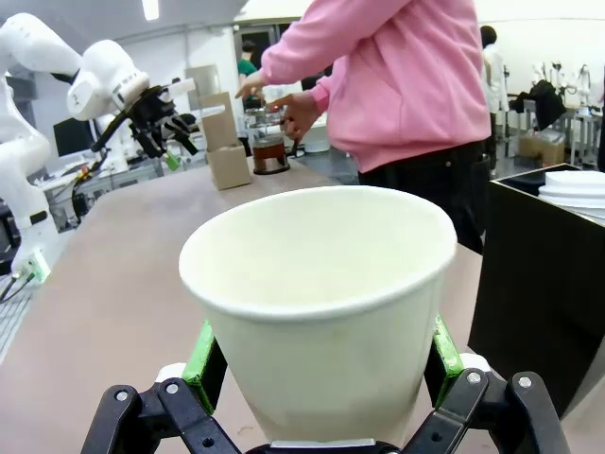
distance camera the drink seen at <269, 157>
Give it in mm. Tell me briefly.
Looking through the camera, the drink seen at <269, 157> is about 867 mm away.

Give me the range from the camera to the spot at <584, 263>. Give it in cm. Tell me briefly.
Seen from the camera, the spot at <584, 263> lies at a depth of 14 cm.

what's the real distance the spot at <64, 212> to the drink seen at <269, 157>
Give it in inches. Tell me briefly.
The straight-line distance between the spot at <64, 212> and the drink seen at <269, 157> is 79 in.

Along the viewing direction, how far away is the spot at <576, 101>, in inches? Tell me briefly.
The camera sees the spot at <576, 101> at a depth of 130 in.

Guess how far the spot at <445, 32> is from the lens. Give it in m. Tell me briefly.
Seen from the camera, the spot at <445, 32> lies at a depth of 0.51 m.

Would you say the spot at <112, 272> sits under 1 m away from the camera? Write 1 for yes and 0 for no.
1

